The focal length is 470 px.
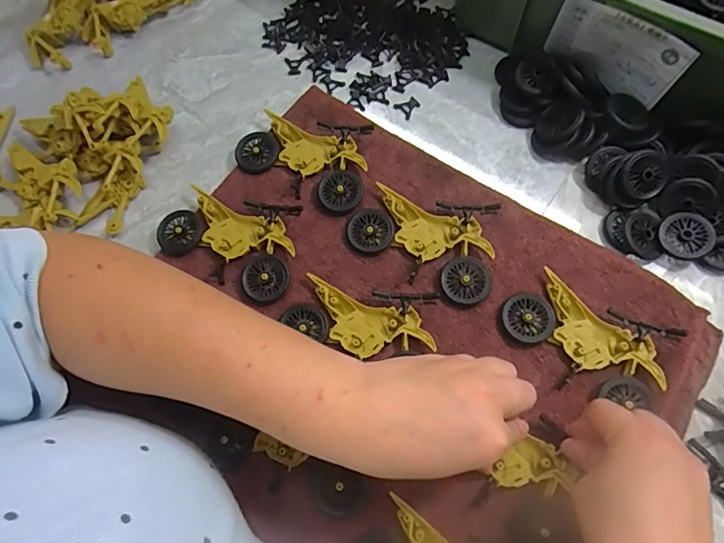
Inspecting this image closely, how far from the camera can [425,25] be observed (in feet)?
1.525

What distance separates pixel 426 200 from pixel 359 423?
0.214 m

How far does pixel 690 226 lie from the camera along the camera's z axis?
0.370 meters

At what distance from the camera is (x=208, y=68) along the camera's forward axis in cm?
45.6

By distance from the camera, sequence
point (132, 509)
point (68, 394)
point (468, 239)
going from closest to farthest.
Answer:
point (132, 509) < point (68, 394) < point (468, 239)

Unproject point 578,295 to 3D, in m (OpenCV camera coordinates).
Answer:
(0.165, 0.018, 0.368)

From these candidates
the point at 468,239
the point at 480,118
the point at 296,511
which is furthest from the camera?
the point at 480,118

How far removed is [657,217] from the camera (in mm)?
388

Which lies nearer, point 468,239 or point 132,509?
point 132,509

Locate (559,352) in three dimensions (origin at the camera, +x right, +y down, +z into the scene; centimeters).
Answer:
(14.2, 5.8, 34.8)

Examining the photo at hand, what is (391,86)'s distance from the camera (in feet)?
1.465

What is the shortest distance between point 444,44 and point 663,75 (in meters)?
0.189

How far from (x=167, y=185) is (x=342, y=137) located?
0.528 ft

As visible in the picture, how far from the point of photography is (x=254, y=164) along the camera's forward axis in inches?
15.97

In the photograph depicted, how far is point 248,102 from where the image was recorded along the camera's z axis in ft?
1.445

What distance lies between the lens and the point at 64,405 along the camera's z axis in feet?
0.921

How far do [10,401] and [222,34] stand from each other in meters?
0.384

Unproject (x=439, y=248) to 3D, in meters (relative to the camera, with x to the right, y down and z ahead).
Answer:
(0.061, -0.018, 0.374)

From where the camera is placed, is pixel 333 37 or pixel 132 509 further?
pixel 333 37

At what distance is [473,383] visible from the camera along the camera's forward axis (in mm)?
262

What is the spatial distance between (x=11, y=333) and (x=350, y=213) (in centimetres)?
24.0

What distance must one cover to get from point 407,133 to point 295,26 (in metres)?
0.167

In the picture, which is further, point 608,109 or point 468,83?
point 468,83
